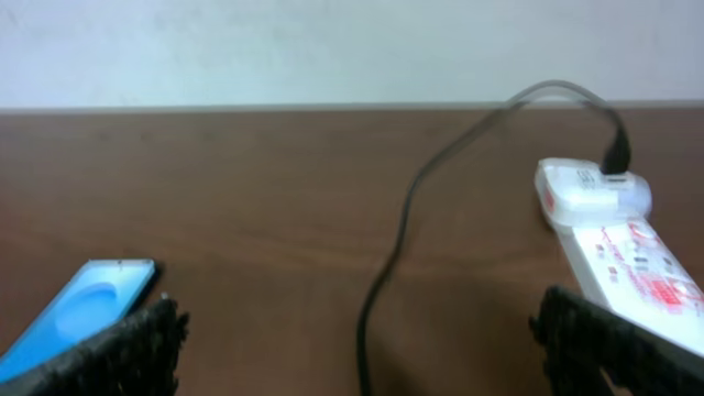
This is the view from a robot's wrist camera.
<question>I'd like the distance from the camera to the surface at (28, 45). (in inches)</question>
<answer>Roughly 24.2in from the viewpoint.</answer>
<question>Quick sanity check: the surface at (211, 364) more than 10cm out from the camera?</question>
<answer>Yes.</answer>
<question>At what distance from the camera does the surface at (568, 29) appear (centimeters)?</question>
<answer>46.9cm or so.</answer>
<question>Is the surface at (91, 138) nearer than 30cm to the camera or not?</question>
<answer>No.</answer>
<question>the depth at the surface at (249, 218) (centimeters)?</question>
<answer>36.4cm, roughly.</answer>
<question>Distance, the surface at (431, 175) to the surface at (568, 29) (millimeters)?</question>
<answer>291mm or so.</answer>
